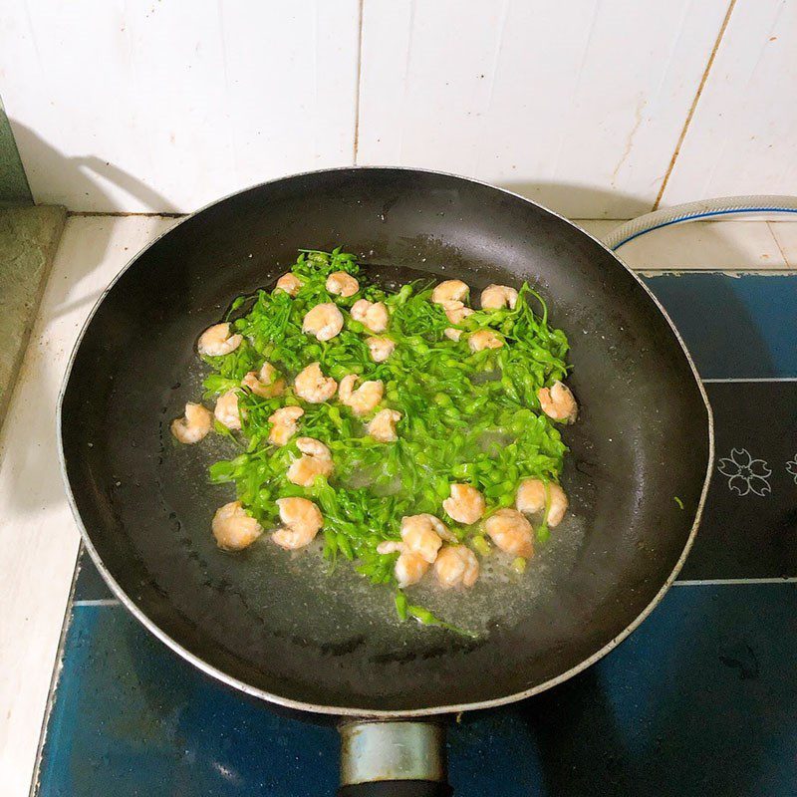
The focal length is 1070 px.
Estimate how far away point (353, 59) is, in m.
0.568
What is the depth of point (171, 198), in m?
0.641
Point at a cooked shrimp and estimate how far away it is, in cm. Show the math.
Location: (297, 523)
Edge pixels: (287, 549), (306, 498)
Span in pixels = √((306 - 287)² + (549 - 498)²) = 54 px
Real span ≈ 2.5 cm
Distance from the camera = focal length · real span / span in pixels = 1070 · 2.5 / 54 = 49.5 cm
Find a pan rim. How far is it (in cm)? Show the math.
Location: (350, 708)
Edge pixels: (61, 474), (703, 504)
Span in pixels = √((703 - 61)² + (504 - 474)²) = 643 px
Real span ≈ 24.9 cm
Distance from the camera = focal length · real span / span in pixels = 1070 · 24.9 / 643 = 41.4 cm
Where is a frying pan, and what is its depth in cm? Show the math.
Location: (308, 612)
Edge pixels: (64, 442), (706, 482)
Span in pixels = √((706 - 64)² + (482 - 442)²) = 643 px
Real span ≈ 30.4 cm
Distance from the camera = focal length · real span / span in pixels = 1070 · 30.4 / 643 = 50.6 cm
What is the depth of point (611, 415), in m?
0.540
